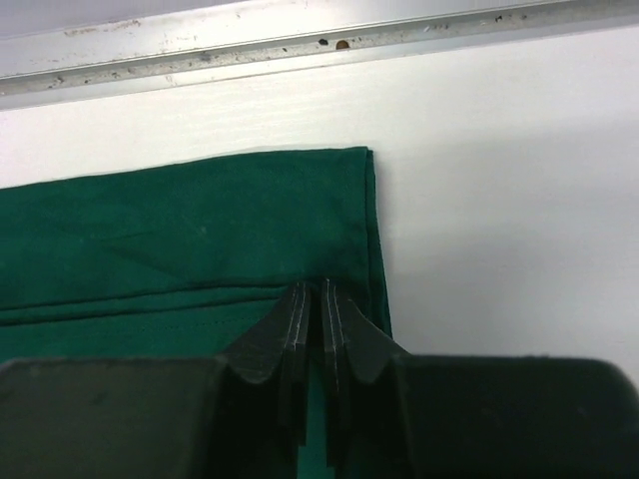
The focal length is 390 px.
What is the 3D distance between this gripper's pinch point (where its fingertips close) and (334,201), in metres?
0.035

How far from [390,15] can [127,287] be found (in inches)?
6.55

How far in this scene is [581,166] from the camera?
143 millimetres

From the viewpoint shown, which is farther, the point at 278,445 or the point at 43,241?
the point at 43,241

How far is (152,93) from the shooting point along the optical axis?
0.173 meters

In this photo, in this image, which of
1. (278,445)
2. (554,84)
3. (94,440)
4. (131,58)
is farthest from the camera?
(131,58)

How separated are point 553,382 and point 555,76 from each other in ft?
0.497

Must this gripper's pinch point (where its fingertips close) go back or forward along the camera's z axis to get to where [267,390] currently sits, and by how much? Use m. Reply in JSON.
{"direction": "back", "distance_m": 0.107}

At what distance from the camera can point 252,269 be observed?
0.522 ft

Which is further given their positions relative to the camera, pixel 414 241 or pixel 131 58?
pixel 131 58

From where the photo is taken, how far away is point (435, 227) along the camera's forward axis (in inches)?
6.00

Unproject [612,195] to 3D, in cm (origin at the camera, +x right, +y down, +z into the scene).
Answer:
(10.8, -1.6, 14.2)

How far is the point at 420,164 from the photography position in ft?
0.503

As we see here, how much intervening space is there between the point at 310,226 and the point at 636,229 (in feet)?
0.391

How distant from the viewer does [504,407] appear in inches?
1.18

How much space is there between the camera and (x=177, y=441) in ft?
0.093

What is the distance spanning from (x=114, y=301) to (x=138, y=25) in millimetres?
135

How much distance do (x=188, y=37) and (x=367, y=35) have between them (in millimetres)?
87

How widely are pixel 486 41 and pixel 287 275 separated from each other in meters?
0.132

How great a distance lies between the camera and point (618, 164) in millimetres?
141

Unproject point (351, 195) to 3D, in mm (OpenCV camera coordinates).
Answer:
(13, -17, 152)

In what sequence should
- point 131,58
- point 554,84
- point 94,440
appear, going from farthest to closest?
1. point 131,58
2. point 554,84
3. point 94,440

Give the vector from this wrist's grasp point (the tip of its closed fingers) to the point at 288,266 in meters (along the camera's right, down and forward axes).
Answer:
(-0.009, -0.007, 0.007)

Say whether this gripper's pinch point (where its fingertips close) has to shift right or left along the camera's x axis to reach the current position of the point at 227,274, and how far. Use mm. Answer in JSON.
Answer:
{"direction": "left", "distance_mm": 34}

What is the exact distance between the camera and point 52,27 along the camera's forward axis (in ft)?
0.657

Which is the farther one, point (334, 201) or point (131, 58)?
point (131, 58)

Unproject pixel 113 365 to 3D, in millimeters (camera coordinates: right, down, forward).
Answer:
(-17, 11, 32)
